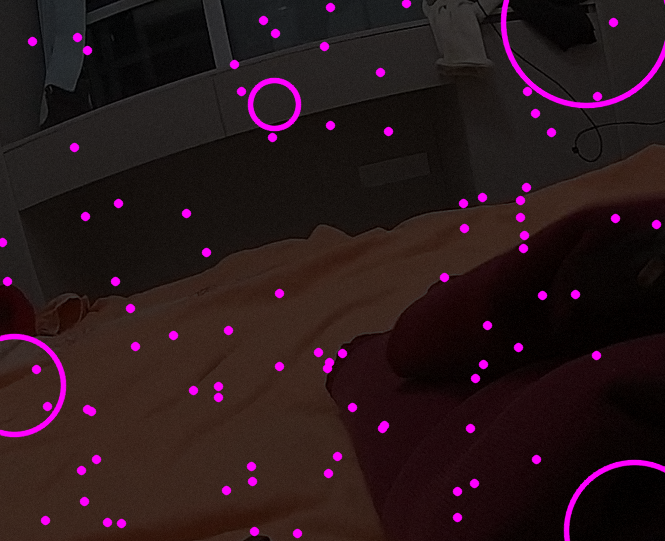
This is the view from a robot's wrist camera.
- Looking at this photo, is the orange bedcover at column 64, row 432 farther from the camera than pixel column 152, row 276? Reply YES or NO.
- NO.
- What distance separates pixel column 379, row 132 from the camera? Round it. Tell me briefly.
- The camera depth at pixel column 379, row 132 is 8 feet.
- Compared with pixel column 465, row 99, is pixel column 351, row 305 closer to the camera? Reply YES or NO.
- YES.
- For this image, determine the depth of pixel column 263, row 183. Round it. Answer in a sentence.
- The camera is separated from pixel column 263, row 183 by 8 feet.
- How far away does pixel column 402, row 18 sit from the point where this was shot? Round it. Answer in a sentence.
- The camera sees pixel column 402, row 18 at a depth of 9 feet.
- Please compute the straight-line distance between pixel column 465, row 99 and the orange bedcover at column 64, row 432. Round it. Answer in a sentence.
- The vector from pixel column 465, row 99 to the orange bedcover at column 64, row 432 has a length of 6 feet.
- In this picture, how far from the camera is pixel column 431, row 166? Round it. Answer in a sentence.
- From where the picture was taken, pixel column 431, row 166 is about 8 feet away.
